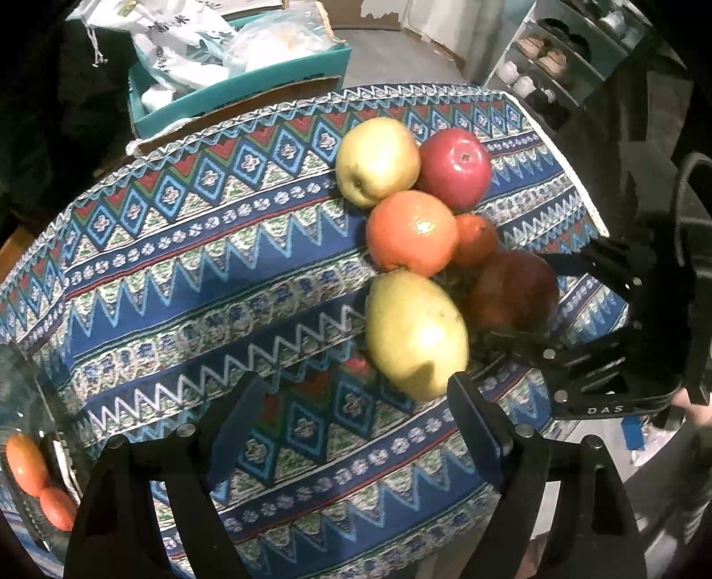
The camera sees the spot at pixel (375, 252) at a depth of 17.7 cm.
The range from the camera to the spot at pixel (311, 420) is 16.6 cm.
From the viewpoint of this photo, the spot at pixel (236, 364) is 16.5 cm away.
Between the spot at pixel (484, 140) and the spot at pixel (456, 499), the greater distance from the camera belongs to the spot at pixel (484, 140).
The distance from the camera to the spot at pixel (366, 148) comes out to 16.0 cm.
